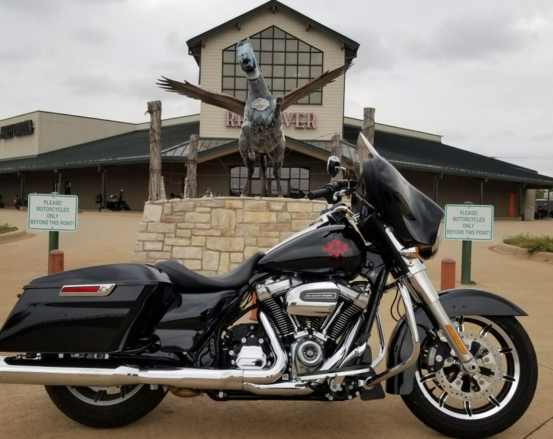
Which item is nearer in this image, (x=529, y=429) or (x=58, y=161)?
(x=529, y=429)

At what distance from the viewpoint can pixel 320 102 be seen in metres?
25.5

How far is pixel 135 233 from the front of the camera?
49.2 feet

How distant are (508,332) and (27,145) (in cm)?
4223

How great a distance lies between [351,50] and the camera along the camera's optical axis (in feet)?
83.5

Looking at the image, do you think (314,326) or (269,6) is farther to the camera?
(269,6)

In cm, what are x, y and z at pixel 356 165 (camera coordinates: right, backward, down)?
(49, -322, -33)

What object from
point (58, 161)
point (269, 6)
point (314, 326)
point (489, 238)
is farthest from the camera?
point (58, 161)

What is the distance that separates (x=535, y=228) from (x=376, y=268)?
21461 mm

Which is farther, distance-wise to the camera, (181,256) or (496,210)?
(496,210)

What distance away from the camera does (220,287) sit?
2.77m

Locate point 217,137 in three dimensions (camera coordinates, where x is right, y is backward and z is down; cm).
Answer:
(-285, -2566, -402)

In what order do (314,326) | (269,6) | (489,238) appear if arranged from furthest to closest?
(269,6)
(489,238)
(314,326)

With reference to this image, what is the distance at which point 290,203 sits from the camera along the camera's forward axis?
7.94 metres

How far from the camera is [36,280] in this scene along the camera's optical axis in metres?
2.83

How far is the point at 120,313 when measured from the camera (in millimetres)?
2688

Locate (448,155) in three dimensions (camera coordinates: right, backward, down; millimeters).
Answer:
(10554, -32656, -3914)

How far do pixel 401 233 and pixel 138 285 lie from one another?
1.39 m

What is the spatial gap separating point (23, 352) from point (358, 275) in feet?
5.91

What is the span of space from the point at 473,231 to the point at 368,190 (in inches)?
199

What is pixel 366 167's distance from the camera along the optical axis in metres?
2.78

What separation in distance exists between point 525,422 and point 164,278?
2.23 metres

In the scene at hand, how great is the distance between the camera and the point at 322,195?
2.99 m
